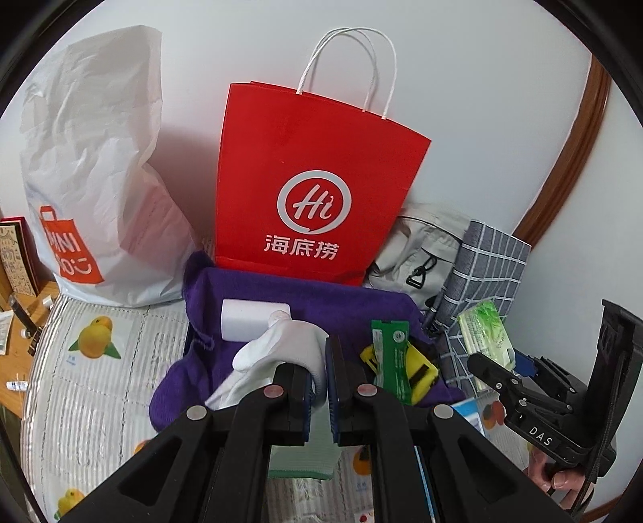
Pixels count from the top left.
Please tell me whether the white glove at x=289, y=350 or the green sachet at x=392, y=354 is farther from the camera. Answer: The green sachet is the more distant one.
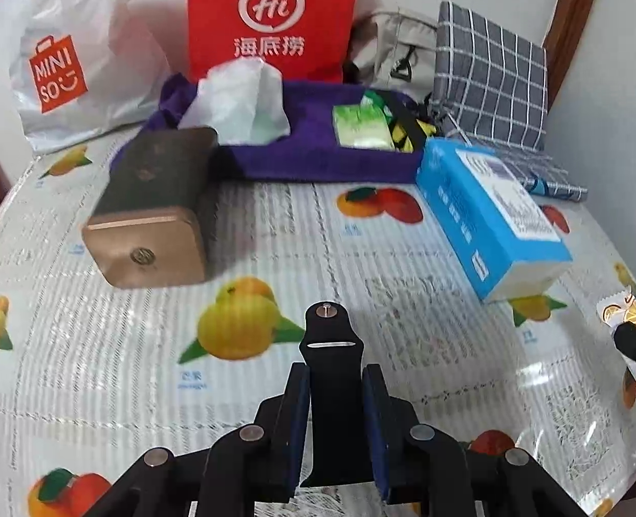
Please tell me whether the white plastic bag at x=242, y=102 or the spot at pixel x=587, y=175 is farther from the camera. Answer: The spot at pixel x=587, y=175 is the more distant one.
